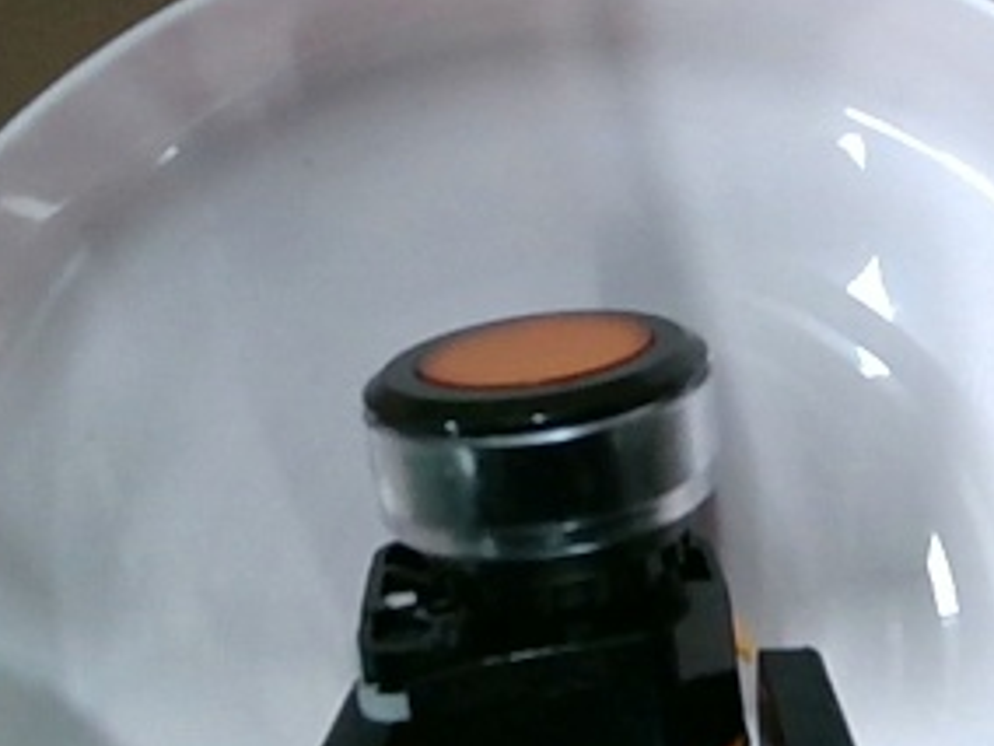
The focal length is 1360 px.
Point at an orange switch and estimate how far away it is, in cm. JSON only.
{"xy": [547, 537], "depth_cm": 12.3}
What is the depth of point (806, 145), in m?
0.157
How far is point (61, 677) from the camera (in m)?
0.165
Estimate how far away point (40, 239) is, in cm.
15.2
